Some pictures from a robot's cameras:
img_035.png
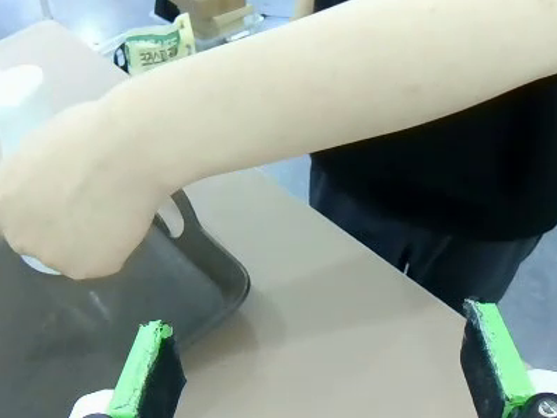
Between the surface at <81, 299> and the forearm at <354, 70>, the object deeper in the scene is the surface at <81, 299>.
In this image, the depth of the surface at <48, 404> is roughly 0.34m.
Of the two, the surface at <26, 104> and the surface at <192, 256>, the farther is the surface at <192, 256>.
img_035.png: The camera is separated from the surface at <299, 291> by 0.41m.
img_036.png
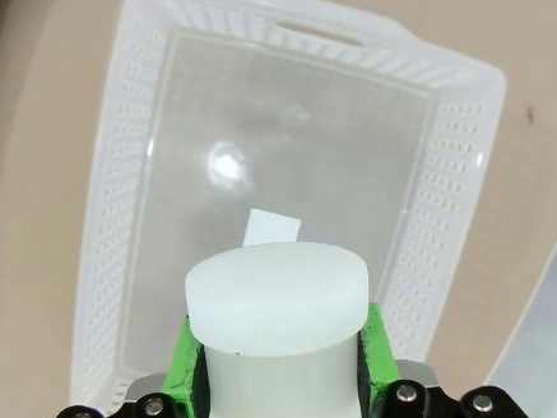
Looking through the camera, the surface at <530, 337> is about 1.08m away.
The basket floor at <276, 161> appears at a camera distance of 0.31m.
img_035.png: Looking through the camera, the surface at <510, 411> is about 0.10m away.
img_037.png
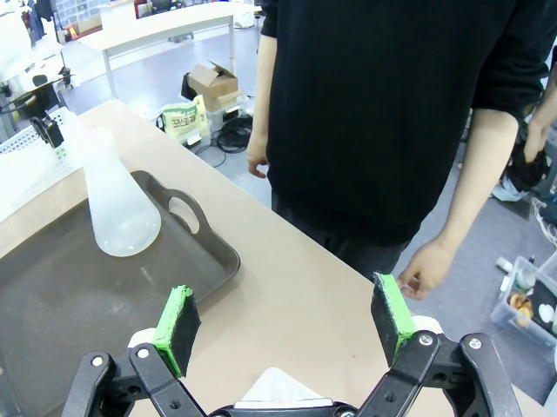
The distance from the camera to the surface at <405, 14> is 0.29m.
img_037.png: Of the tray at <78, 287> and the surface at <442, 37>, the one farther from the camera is the tray at <78, 287>.
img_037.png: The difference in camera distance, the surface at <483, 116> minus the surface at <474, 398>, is 0.30m.
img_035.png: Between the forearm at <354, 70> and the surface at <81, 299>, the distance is 0.31m.
